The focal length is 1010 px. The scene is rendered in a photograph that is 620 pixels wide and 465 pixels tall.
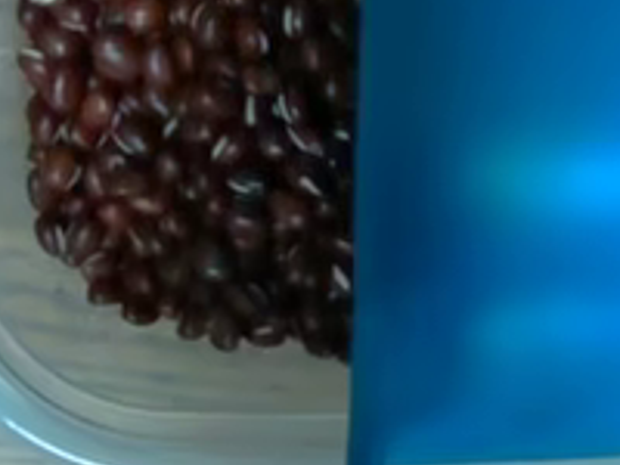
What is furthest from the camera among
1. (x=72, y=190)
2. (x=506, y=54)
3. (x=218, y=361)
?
(x=218, y=361)

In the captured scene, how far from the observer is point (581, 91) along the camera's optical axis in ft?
0.34

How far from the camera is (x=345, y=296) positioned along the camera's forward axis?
17.7cm

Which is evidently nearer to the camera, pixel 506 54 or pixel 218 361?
pixel 506 54

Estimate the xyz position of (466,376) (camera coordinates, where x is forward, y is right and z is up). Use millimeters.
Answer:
(106, 17, -15)

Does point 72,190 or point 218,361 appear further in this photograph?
point 218,361

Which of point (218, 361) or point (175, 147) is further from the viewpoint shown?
point (218, 361)

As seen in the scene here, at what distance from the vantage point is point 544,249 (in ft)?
0.34

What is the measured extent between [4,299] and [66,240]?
48 millimetres

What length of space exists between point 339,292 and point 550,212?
7.9 centimetres

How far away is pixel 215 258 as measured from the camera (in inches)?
6.85

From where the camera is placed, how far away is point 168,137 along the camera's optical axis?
17.0 cm

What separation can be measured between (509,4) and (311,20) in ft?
0.19

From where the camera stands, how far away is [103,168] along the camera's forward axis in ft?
0.57

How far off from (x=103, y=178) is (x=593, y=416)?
3.75 inches

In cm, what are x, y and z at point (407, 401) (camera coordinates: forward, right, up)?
(10.7, 1.1, -1.8)

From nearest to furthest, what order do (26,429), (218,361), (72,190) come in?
(26,429), (72,190), (218,361)

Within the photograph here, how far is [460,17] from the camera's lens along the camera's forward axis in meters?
0.10

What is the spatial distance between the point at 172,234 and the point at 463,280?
8.1cm

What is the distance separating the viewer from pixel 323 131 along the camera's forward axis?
6.49 inches

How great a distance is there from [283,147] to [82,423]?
54mm

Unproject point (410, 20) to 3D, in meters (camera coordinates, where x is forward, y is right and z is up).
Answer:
(0.103, 0.011, 0.021)

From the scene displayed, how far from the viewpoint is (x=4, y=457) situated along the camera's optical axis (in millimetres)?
239
